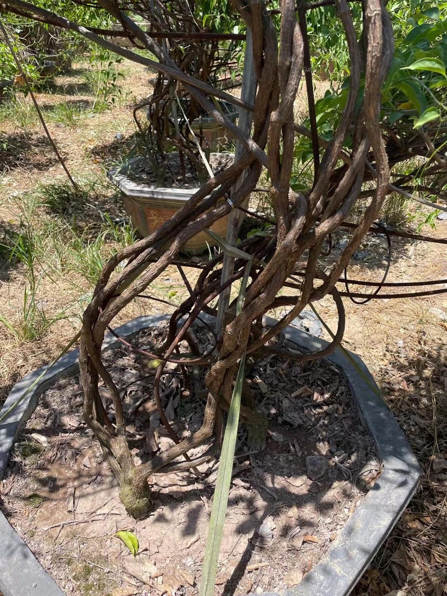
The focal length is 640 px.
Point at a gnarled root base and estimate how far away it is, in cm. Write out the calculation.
Location: (257, 430)
Edges: (256, 409), (257, 450)
Apparent span = √((257 - 256)² + (450 - 409)²) = 41 px
Physical span ≈ 10.5 cm
Depth = focal length × physical span / apparent span = 640 × 10.5 / 41 = 163.9 cm
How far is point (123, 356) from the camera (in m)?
1.856
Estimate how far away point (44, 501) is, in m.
1.544
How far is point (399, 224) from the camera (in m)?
3.039
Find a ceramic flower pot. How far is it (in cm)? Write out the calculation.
Location: (158, 207)
Edges: (107, 174), (215, 241)
Apparent span = √((215 - 107)² + (241 - 174)²) = 127 px
Physical span ≈ 53.7 cm
Depth = focal length × physical span / apparent span = 640 × 53.7 / 127 = 270.6 cm
